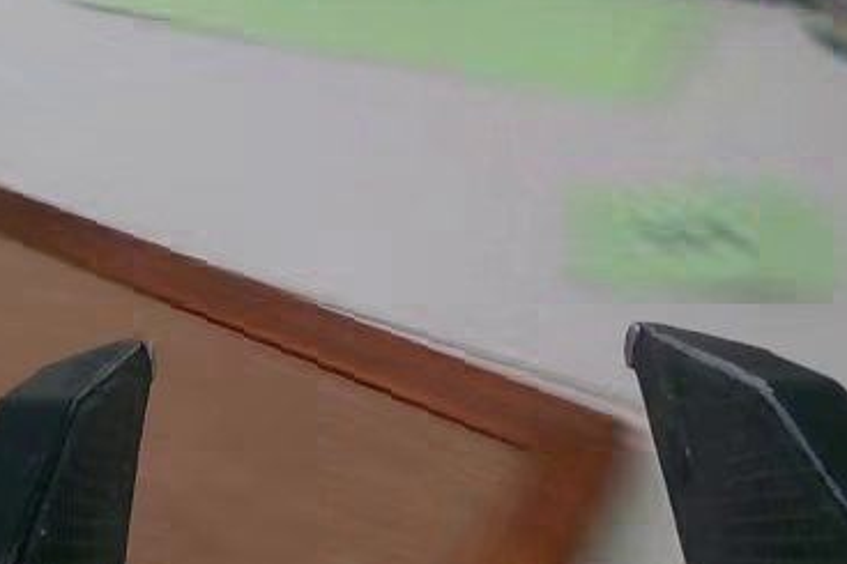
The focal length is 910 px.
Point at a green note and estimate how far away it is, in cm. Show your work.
Location: (710, 242)
Edge pixels: (569, 241), (832, 241)
Apparent span = 832 - 569 = 263 px
True span ≈ 7.6 cm
Distance from the camera = focal length * true span / apparent span = 910 * 7.6 / 263 = 26.3 cm
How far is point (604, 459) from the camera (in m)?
0.197
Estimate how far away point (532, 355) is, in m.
0.242
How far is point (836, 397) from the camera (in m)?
0.074
